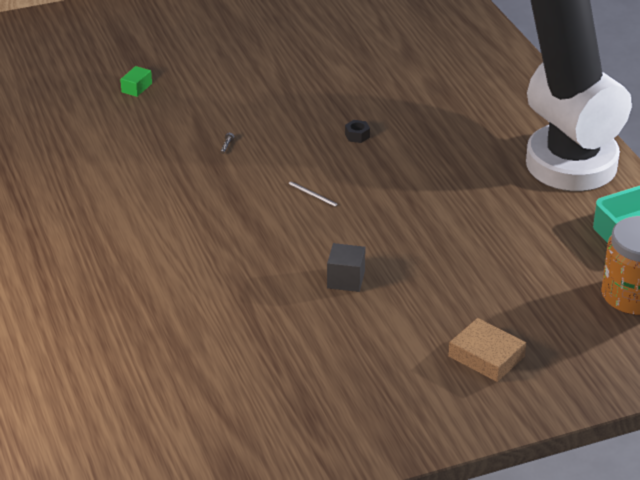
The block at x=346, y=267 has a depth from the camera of 2.0 meters.
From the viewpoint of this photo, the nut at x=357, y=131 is 2.3 meters away.
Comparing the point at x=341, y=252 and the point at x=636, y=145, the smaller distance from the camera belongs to the point at x=341, y=252.
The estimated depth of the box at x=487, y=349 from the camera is 1.9 meters.
